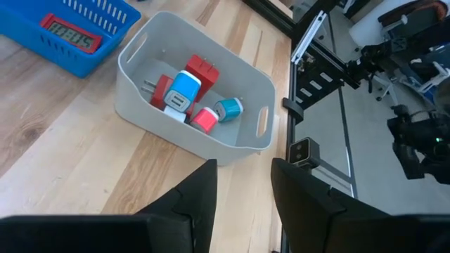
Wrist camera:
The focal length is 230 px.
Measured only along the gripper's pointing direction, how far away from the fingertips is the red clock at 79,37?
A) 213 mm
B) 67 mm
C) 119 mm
A)
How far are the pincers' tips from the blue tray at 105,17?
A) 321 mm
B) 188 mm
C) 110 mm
A)
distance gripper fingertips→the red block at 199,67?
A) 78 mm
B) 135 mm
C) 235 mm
C)
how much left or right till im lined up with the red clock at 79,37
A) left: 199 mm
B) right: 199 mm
A)
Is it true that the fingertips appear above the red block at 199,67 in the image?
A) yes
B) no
B)
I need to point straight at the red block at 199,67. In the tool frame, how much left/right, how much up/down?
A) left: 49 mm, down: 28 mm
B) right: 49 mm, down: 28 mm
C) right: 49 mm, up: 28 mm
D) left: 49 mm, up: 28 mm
D)
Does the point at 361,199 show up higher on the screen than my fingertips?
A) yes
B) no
B)
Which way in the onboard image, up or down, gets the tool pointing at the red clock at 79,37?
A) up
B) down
A)
